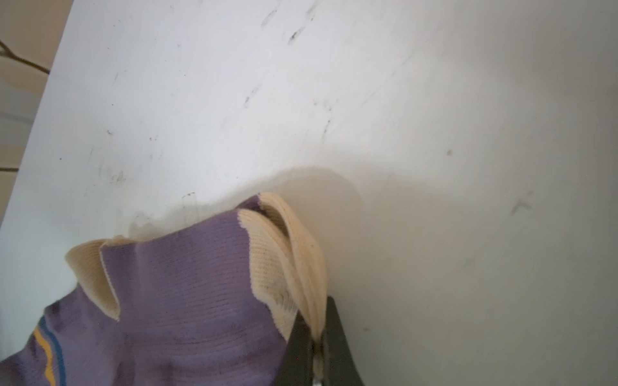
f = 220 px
The range from the camera to the surface at column 472, row 353 is 0.078 meters.
The straight-line distance between the surface at column 285, row 355 and the surface at column 469, row 303 is 0.068 meters.
Between the surface at column 306, row 298 and the surface at column 285, row 355, the one lying at greater depth is the surface at column 306, row 298.
